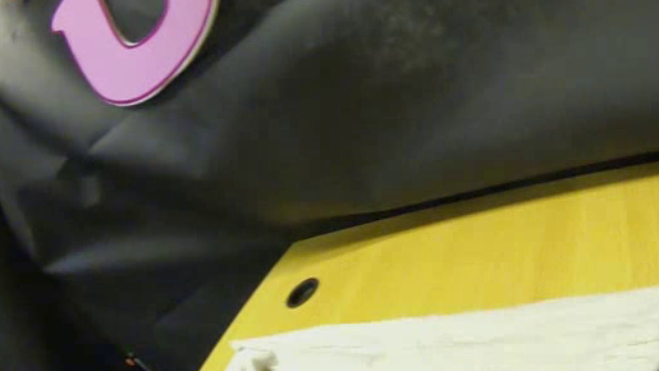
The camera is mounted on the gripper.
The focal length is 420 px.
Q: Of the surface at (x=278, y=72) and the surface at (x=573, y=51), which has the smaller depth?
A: the surface at (x=573, y=51)
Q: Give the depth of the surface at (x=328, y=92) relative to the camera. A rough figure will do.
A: 0.44 m
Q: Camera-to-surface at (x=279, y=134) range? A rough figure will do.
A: 0.49 m
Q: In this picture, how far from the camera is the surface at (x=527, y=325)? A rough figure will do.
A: 0.23 m
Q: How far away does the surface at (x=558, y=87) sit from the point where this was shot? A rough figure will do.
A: 0.32 m
